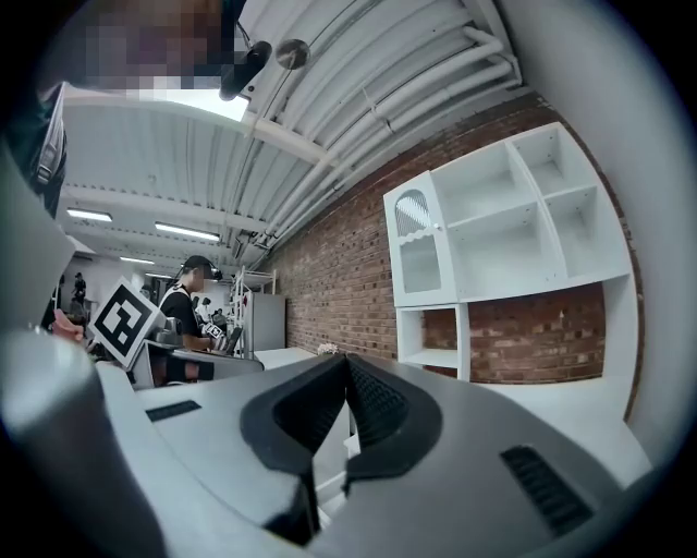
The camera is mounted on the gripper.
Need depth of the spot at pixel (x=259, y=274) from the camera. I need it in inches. 108.1 in
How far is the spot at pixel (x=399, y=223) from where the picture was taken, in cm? 80.4 cm
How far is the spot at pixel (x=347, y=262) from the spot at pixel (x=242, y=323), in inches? 81.5 in
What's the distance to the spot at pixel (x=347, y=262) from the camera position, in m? 1.535 m
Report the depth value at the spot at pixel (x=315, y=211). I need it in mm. 2090 mm
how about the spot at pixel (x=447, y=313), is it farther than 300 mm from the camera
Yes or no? yes
